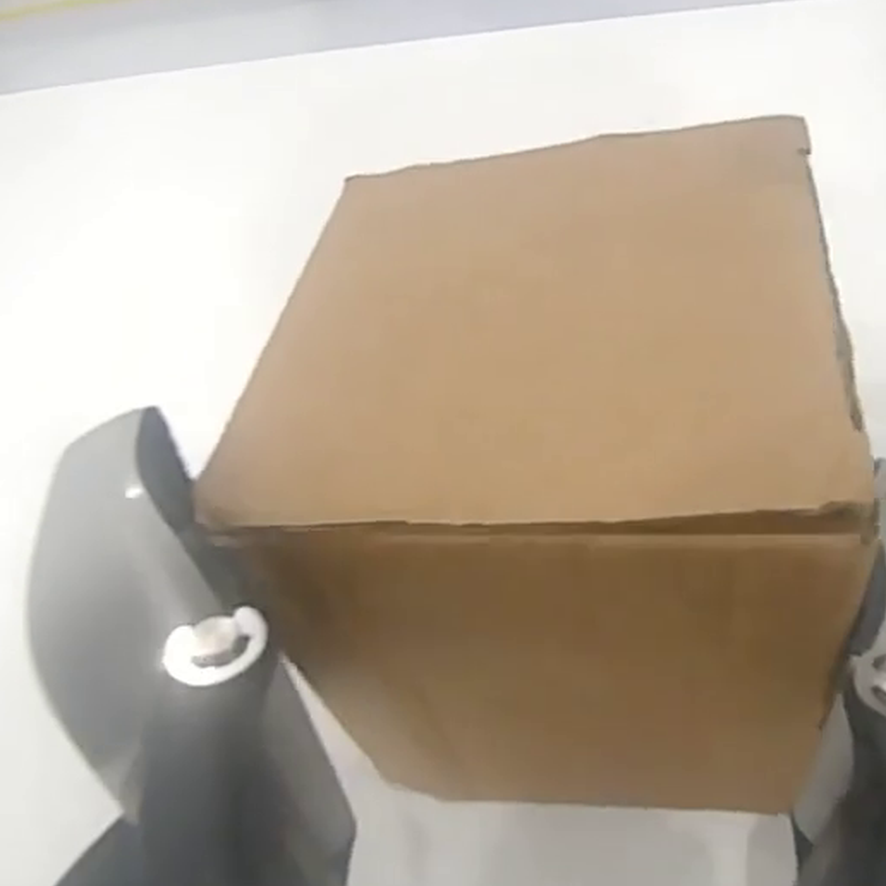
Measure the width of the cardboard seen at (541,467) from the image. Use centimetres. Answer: Somewhere near 7.6 cm.
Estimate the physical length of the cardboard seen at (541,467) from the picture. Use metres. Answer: Estimated 0.109 m.
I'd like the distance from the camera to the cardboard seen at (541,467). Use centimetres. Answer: Looks like 9.4 cm.
